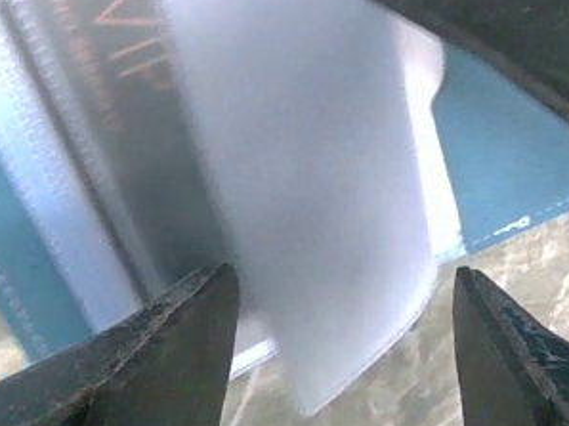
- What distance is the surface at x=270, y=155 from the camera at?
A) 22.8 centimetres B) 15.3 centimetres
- B
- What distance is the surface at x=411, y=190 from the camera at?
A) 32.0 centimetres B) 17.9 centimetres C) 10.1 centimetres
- B
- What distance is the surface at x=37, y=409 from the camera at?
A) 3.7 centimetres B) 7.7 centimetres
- B
